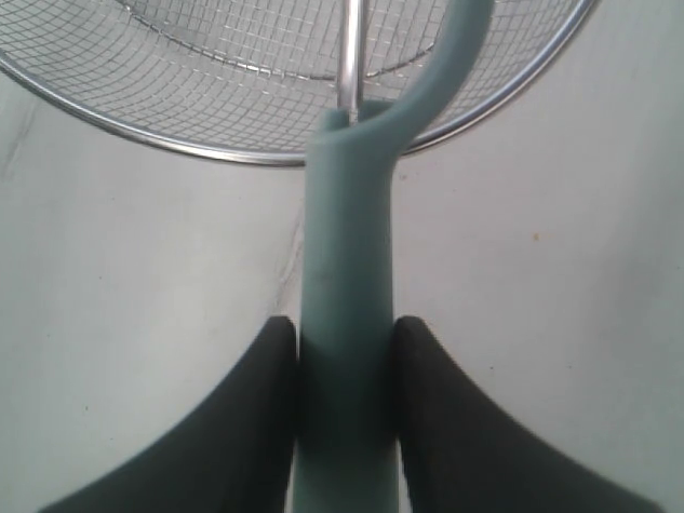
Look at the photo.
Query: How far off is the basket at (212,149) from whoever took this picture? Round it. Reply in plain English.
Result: The photo places the basket at (212,149) at a depth of 21 cm.
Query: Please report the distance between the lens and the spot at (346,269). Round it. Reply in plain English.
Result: The range from the camera to the spot at (346,269) is 10 cm.
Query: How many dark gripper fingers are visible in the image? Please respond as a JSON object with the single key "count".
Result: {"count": 2}
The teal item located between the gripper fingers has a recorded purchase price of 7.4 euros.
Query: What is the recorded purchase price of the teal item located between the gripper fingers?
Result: The recorded purchase price of the teal item is 7.4 euros.
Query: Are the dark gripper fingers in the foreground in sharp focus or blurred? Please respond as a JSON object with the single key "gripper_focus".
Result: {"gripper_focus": "blurred"}
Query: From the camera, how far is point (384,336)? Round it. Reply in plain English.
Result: The camera is separated from point (384,336) by 11 cm.
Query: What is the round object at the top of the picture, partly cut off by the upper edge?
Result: A metal wire-mesh basket or strainer
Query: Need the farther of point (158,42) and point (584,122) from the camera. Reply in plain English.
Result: As for point (158,42) and point (584,122), the farther away is point (158,42).
